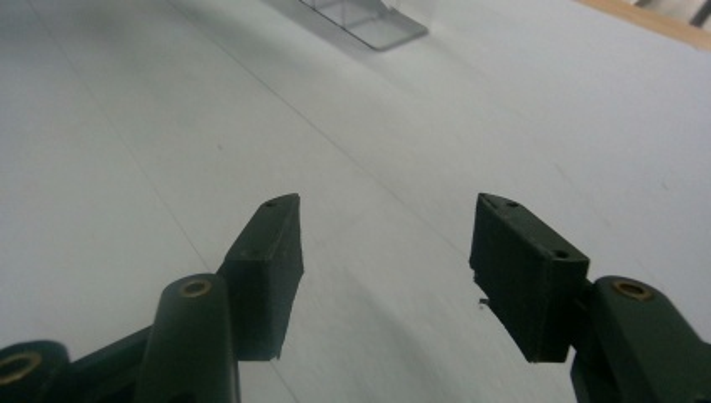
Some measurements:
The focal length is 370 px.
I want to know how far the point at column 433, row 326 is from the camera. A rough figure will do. 0.15 meters
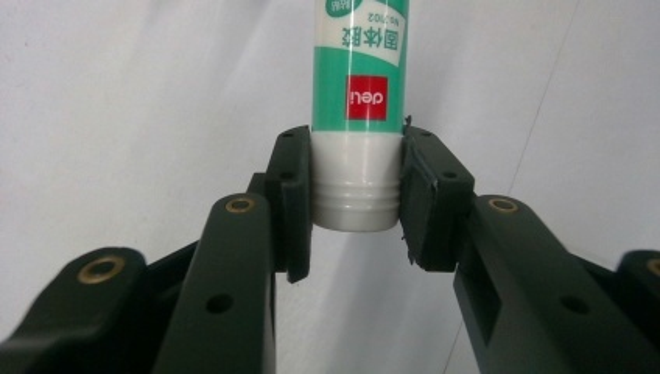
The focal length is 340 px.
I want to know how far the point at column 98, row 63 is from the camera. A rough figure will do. 0.20 meters
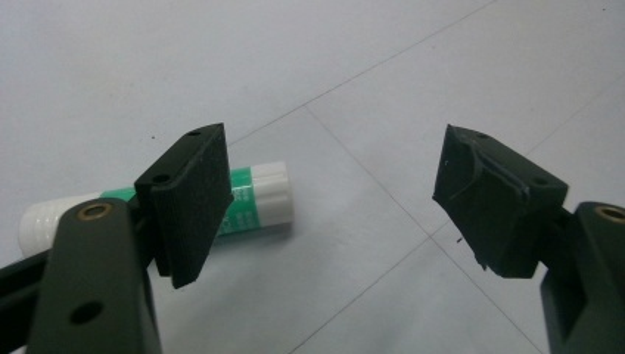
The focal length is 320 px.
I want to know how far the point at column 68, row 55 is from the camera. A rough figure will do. 0.19 meters
